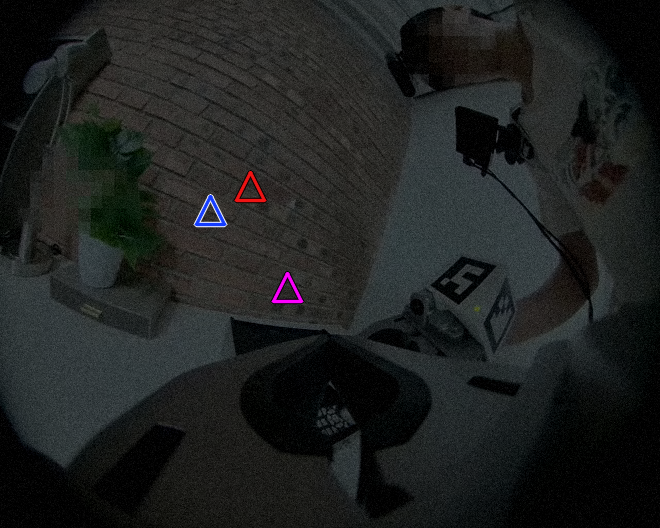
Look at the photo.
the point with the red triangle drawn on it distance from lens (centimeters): 40.0
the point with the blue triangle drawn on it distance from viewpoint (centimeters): 35.0
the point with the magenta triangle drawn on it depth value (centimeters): 53.4
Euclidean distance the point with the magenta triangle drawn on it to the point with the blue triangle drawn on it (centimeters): 33.8
